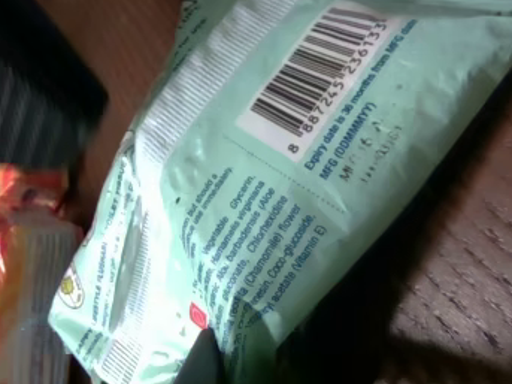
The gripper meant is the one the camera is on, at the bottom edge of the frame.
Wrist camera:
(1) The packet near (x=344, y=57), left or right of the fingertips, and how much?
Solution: 16 mm to the right.
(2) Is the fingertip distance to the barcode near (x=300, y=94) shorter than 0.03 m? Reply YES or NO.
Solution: NO.
